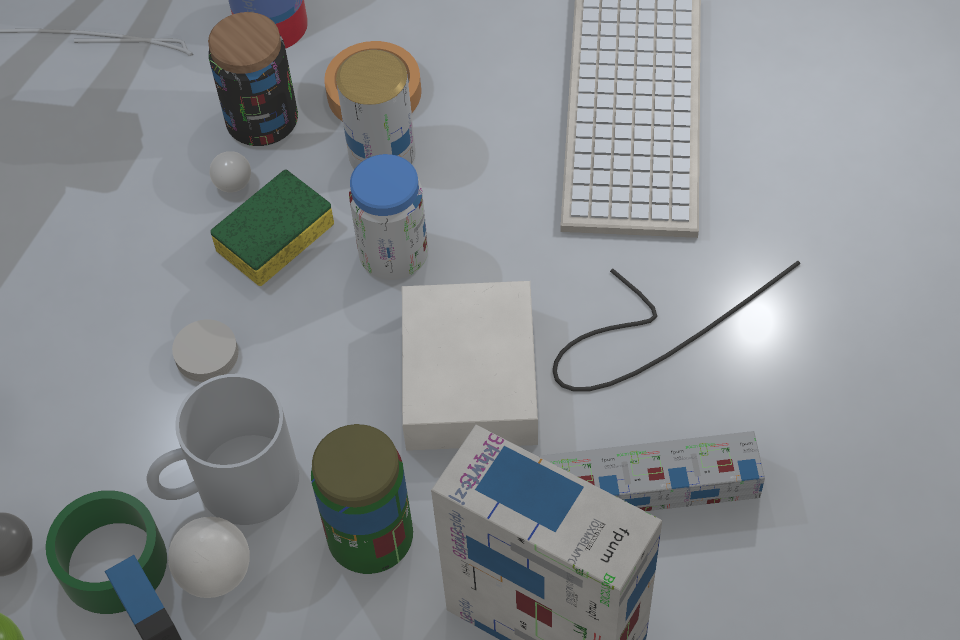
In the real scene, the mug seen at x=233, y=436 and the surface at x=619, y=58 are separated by 0.55 meters, point to point.
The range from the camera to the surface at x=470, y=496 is 1.19 meters.
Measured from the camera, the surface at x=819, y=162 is 1.61 meters away.
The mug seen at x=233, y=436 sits 1.46 meters from the camera.
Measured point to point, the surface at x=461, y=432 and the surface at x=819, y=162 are 0.46 meters apart.
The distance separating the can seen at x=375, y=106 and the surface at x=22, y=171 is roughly 0.38 meters.
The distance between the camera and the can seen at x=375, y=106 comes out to 1.52 meters.
